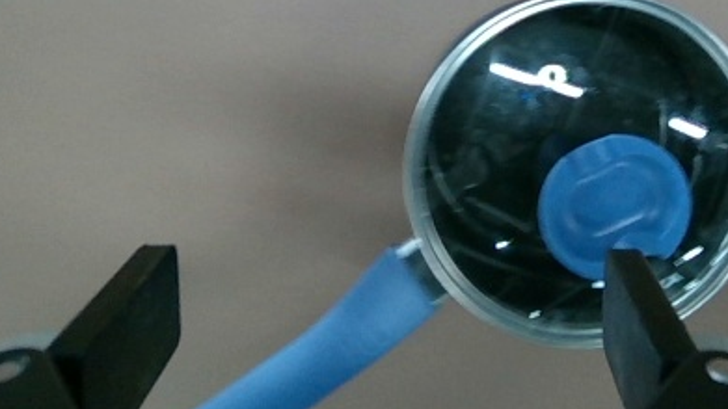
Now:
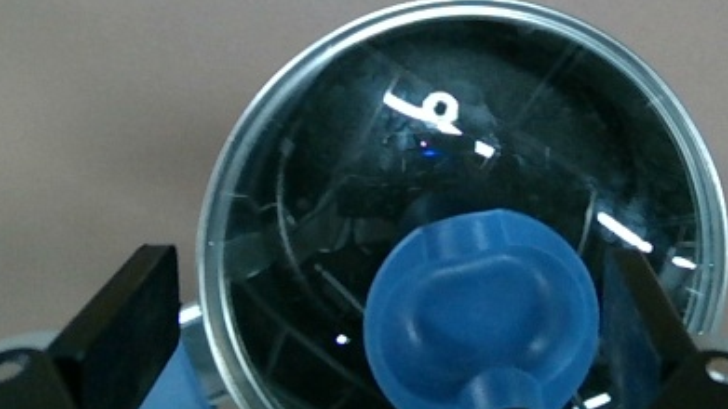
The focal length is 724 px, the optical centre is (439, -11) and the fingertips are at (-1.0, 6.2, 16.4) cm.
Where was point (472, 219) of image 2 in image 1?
[594, 144]
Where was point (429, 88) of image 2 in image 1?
[540, 63]
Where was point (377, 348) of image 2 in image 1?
[549, 236]
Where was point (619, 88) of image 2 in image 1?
[668, 31]
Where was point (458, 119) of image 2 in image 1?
[566, 80]
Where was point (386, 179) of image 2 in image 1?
[525, 131]
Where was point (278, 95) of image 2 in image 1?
[435, 88]
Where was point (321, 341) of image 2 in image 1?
[483, 249]
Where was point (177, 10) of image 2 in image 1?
[323, 39]
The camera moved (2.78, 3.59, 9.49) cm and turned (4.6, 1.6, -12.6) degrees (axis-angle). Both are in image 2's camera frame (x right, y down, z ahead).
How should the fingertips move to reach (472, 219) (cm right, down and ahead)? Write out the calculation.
In image 1: (594, 144)
Lens distortion: small
Corrected for the turn = (594, 144) rotated by (-4.6, -1.6, 12.6) degrees = (532, 233)
Parallax in x = 532 - 472 = 60 px
Pixels from centre = 532 - 439 = 93 px
Depth = (focal length * move right - pixels from centre * move ahead) / parallax = (724 * 2.78 - 93 * 9.49) / 60 = (2012.72 - 882.57) / 60 = 1130.15 / 60 = 18.8 cm
Right of the camera = (x - centre x) * depth / focal length = (472 - 439) * 18.8 / 724 = 0.9 cm
Down from the camera = (y - centre y) * depth / focal length = (219 - (-11)) * 18.8 / 724 = 6.0 cm
From the fingertips = (right, down, depth) - fingertips = (0.9, 6.0, 18.8) - (-1.0, 6.2, 16.4) = (1.9, -0.2, 2.4) cm
Between the fingers? no
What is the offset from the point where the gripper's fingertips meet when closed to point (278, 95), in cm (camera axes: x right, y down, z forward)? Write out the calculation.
In image 1: (435, 88)
Lens distortion: small
Corrected for the turn = (435, 88) rotated by (-4.6, -1.6, 12.6) degrees = (386, 142)
Parallax in x = 386 - 278 = 108 px
Pixels from centre = 386 - 439 = -53 px
Depth = (focal length * move right - pixels from centre * move ahead) / parallax = (724 * 2.78 - (-53) * 9.49) / 108 = (2012.72 - (-502.97)) / 108 = 2515.69 / 108 = 23.3 cm
Right of the camera = (x - centre x) * depth / focal length = (278 - 439) * 23.3 / 724 = -5.2 cm
Down from the camera = (y - centre y) * depth / focal length = (95 - (-11)) * 23.3 / 724 = 3.4 cm
From the fingertips = (right, down, depth) - fingertips = (-5.2, 3.4, 23.3) - (-1.0, 6.2, 16.4) = (-4.2, -2.8, 6.9) cm
Between the fingers? no
